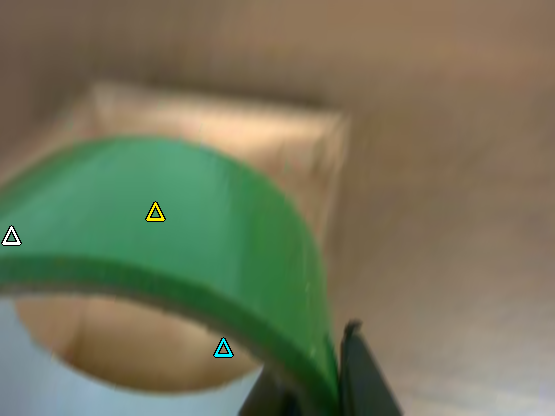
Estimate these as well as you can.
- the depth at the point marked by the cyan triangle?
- Looks like 13.4 inches.
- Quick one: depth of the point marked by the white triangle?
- Roughly 2.6 inches.
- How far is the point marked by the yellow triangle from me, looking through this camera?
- Estimated at 3.0 inches.
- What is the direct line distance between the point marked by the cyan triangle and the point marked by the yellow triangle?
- It comes to 11.2 inches.
